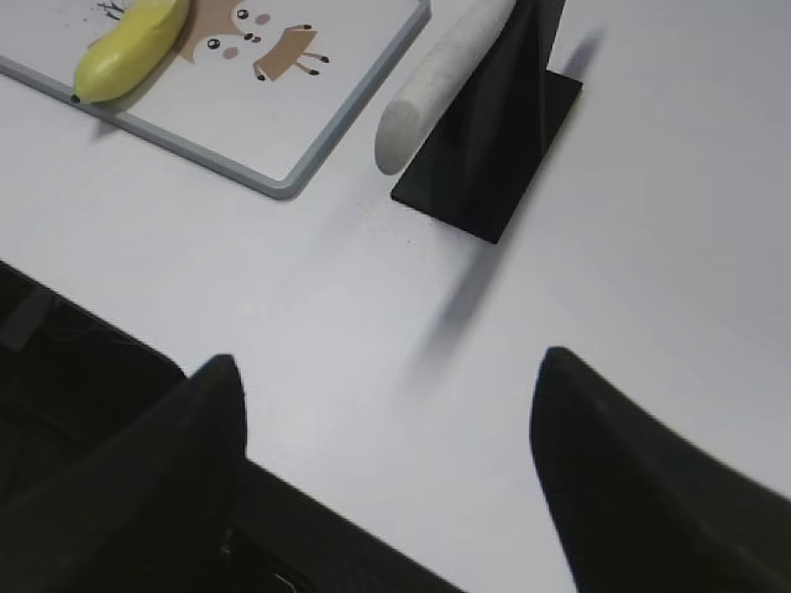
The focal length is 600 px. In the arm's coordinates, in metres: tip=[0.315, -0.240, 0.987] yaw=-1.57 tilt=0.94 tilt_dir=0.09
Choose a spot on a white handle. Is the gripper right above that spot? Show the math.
White handle: pixel (439, 77)
Going straight down, the gripper lands at: (433, 526)
Offset right in the image ≈ 0.015 m
Offset up in the image ≈ 0.154 m
Image right, in the arm's axes = (cos(yaw), sin(yaw)) = (cos(-1.57), sin(-1.57)) = (0.001, -1.000)
Image up, in the arm's axes = (-sin(yaw), cos(yaw)) = (1.000, 0.001)
Move = offset right · image right + offset up · image up = 0.015 · (0.001, -1.000) + 0.154 · (1.000, 0.001) = (0.154, -0.015) m
Goal = tip + move = (0.315, -0.240) + (0.154, -0.015) = (0.469, -0.255) m
Length of the move = √(0.154² + (-0.015)²) = 0.155 m
Lined up (within 0.02 m)? 0.155 ≥ 0.02, so no
